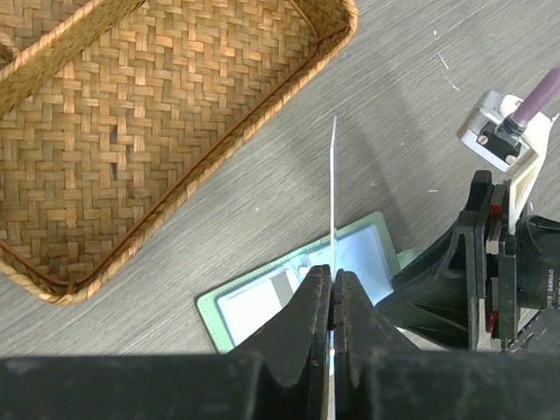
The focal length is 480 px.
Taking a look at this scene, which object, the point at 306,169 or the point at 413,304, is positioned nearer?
the point at 413,304

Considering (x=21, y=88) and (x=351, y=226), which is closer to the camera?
(x=21, y=88)

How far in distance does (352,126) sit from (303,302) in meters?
0.288

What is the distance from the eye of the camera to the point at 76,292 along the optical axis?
10.19 inches

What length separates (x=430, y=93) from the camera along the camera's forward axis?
1.321 ft

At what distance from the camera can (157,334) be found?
33.1 cm

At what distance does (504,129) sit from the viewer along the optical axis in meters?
0.242

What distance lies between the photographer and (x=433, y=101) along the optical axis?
15.91 inches

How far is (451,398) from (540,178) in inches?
19.44

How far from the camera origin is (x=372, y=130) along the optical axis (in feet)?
1.259

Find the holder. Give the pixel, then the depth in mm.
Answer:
[251, 301], 351 mm

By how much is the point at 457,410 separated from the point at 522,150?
254 mm

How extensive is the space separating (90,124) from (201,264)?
0.114 meters

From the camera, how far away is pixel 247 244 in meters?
0.350

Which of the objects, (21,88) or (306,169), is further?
(306,169)

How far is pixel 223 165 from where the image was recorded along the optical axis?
1.126 ft

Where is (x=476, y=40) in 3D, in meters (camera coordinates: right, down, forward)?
(0.180, -0.156, 0.420)

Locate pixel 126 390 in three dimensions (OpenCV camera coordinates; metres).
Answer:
(-0.010, 0.012, 0.034)
